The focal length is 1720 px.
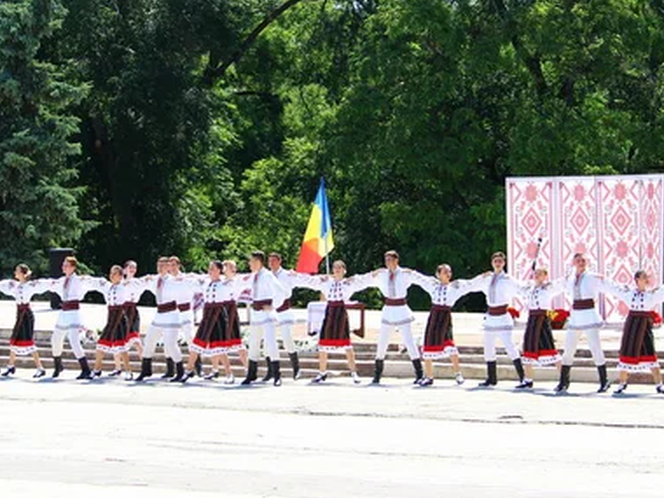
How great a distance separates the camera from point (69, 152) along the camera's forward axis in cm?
4625

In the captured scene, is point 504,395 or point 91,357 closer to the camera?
point 504,395

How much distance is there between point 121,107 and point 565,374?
3014cm

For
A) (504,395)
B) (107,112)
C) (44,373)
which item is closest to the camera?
(504,395)

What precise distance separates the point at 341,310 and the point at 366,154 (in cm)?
2100

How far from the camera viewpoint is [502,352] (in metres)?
25.7

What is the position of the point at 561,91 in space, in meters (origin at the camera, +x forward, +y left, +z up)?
(44.41, -5.90, 4.04)

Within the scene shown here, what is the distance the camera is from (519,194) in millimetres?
29552

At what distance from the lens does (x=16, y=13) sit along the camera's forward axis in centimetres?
4537

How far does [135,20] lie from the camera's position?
51.0 meters

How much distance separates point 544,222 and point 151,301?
15196mm

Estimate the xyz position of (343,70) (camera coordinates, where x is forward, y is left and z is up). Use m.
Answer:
(51.07, -0.34, 5.29)

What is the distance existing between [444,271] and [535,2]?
815 inches

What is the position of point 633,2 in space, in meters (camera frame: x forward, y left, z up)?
(42.60, -7.42, 6.07)

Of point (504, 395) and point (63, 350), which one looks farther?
point (63, 350)

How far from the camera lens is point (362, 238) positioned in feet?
158

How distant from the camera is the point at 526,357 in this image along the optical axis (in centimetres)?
2322

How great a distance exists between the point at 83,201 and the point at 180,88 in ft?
17.1

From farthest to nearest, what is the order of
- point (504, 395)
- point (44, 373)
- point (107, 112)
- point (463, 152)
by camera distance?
1. point (107, 112)
2. point (463, 152)
3. point (44, 373)
4. point (504, 395)

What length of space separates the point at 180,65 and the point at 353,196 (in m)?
7.01

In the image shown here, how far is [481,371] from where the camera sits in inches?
975

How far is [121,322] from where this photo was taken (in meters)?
25.9

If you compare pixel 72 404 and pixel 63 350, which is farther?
pixel 63 350
